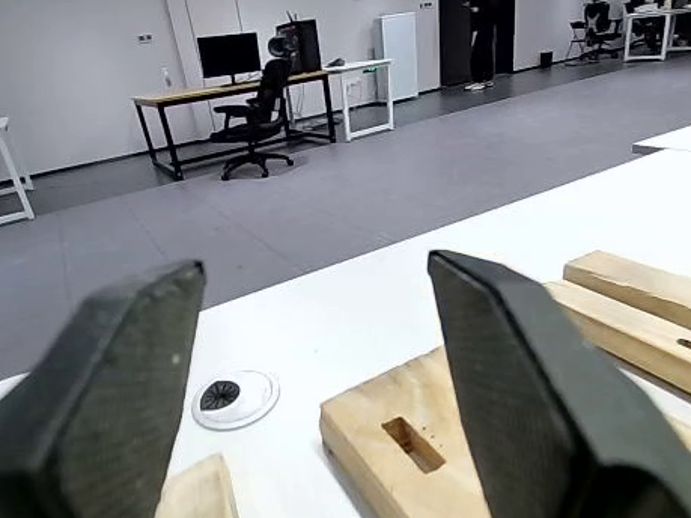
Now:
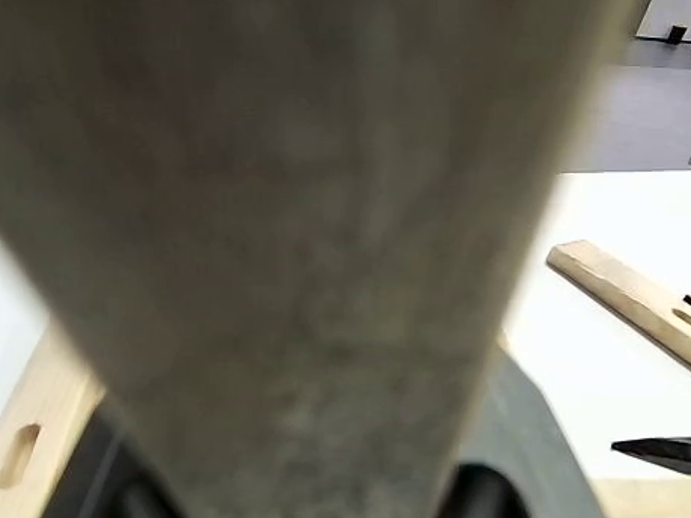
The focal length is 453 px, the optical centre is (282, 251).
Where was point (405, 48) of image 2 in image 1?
out of view
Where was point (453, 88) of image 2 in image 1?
out of view
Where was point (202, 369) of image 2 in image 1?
out of view
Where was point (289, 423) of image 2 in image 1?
out of view
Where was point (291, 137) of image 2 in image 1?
out of view
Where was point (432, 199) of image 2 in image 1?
out of view
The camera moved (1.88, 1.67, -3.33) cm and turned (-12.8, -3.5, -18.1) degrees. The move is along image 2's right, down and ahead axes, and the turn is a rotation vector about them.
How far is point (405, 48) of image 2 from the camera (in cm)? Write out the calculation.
In image 1: out of view, so can't triangulate
Depth by eye ~ 3.5 cm
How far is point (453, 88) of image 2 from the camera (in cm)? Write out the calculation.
In image 1: out of view, so can't triangulate
Depth by eye ~ 3.7 cm
